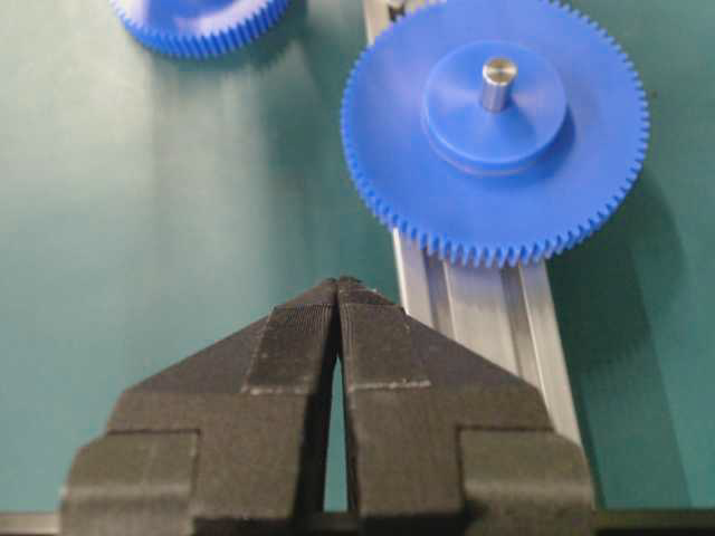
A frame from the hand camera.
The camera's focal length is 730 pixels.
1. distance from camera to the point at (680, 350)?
around 30 cm
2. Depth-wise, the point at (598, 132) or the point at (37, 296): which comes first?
the point at (598, 132)
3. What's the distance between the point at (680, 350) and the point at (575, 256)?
around 6 cm
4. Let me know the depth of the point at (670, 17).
around 35 cm
